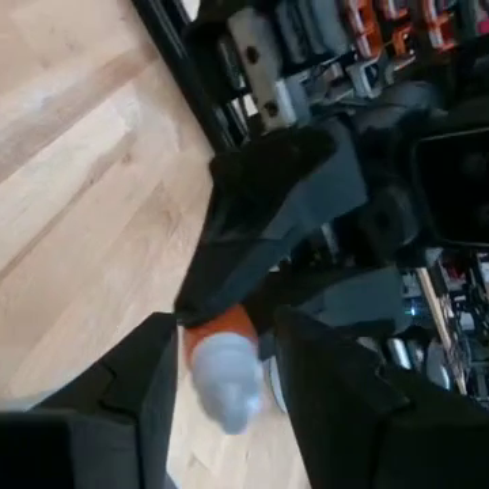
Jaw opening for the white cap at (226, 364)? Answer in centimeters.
~1.7 cm
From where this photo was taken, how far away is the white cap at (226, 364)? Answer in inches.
~4.3 in
